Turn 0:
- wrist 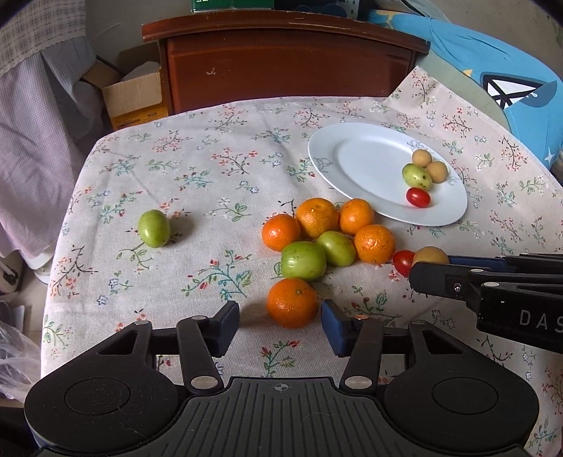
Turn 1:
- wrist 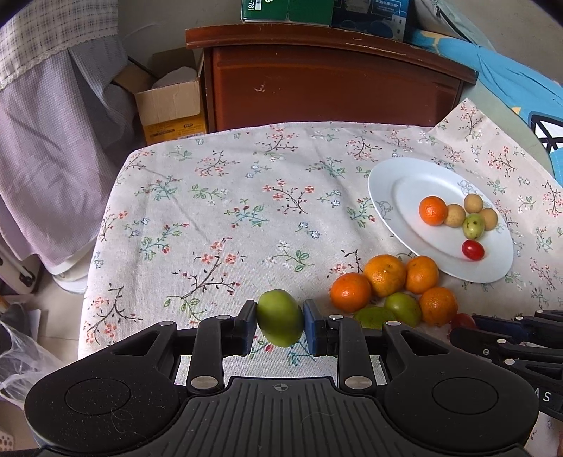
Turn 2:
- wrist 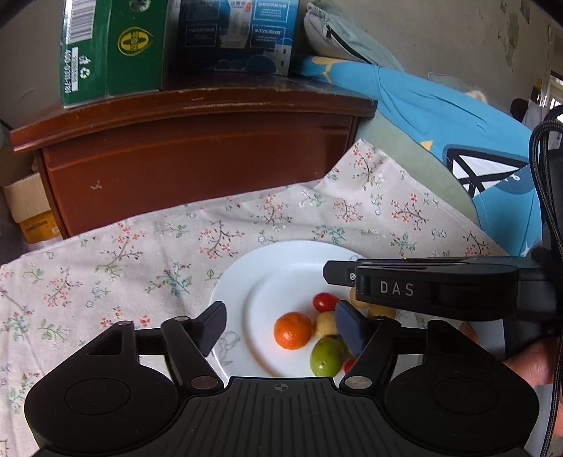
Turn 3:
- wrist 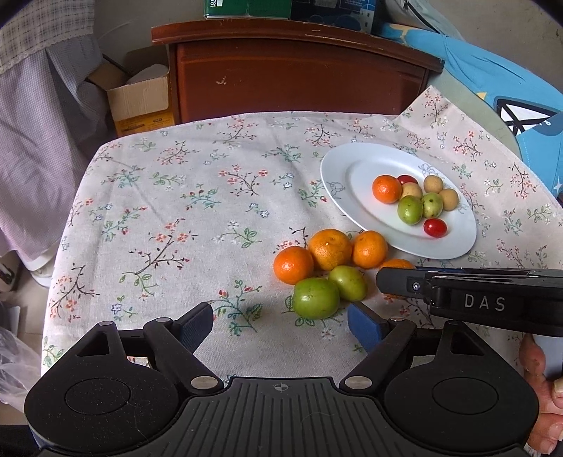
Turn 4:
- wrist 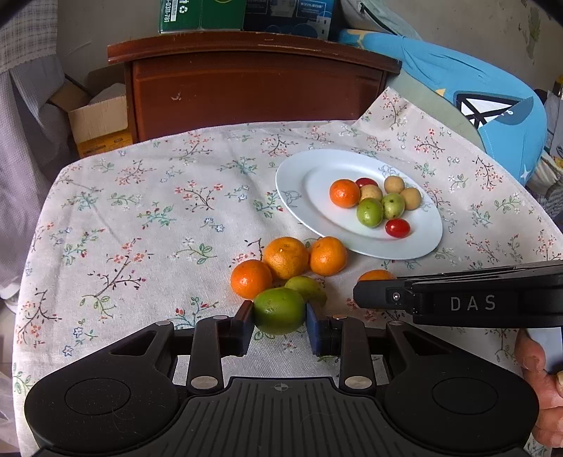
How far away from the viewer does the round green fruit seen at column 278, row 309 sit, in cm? 14 cm.
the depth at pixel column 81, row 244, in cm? 20 cm.
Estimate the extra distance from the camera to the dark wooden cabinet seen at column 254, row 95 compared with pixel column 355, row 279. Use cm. 15 cm.
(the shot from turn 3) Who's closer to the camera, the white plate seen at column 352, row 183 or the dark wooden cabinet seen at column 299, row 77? The white plate.
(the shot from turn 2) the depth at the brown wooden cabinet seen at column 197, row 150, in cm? 29 cm.
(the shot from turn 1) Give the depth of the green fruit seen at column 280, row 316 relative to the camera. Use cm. 14 cm.
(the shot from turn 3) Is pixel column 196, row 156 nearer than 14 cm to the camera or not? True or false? False.
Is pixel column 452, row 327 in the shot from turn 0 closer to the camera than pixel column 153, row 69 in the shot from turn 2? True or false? True.
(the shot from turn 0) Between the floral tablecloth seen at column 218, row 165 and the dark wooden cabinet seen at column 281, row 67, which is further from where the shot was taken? The dark wooden cabinet.
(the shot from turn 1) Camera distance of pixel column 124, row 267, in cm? 20 cm.
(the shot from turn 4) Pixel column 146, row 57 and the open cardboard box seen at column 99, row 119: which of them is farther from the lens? The open cardboard box seen at column 99, row 119.
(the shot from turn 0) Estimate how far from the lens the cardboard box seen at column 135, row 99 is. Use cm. 40 cm.
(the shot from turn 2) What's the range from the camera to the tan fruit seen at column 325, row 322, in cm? 22 cm.
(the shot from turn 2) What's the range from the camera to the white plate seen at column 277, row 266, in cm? 28 cm.
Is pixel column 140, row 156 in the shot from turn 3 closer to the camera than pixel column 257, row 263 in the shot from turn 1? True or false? False.
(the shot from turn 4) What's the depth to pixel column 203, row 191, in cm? 28 cm.
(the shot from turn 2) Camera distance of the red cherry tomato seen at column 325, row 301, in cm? 24 cm.
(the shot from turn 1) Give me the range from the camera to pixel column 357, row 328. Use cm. 9 cm.
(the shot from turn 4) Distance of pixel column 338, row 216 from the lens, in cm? 27 cm.
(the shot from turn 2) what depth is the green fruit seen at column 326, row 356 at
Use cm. 19 cm.
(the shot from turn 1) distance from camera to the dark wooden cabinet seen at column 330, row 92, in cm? 34 cm.
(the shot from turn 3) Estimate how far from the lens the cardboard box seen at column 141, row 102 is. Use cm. 40 cm.
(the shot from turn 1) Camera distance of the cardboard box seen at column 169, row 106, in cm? 41 cm.
